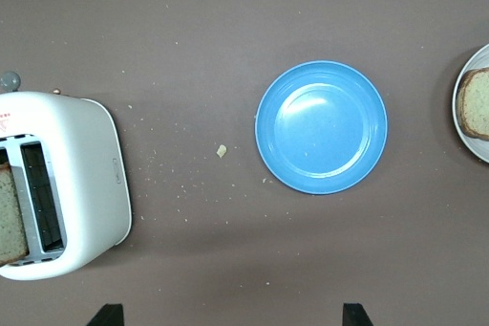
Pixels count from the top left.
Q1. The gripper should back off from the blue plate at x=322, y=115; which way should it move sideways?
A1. Left.

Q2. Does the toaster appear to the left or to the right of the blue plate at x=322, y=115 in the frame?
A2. Left.

